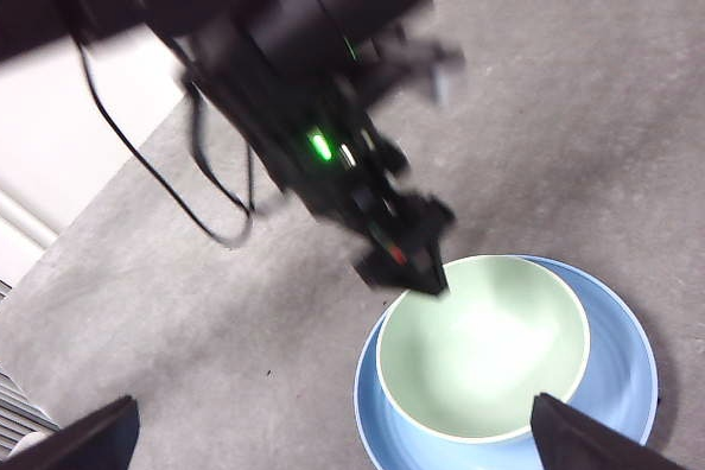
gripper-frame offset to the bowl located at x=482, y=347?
Right by 11.0 cm, down by 11.7 cm, forward by 25.2 cm
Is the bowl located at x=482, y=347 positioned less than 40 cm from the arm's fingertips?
Yes
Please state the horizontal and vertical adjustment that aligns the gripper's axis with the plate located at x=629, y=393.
Right by 18.4 cm, down by 11.4 cm
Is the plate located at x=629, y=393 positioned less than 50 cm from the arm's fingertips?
Yes
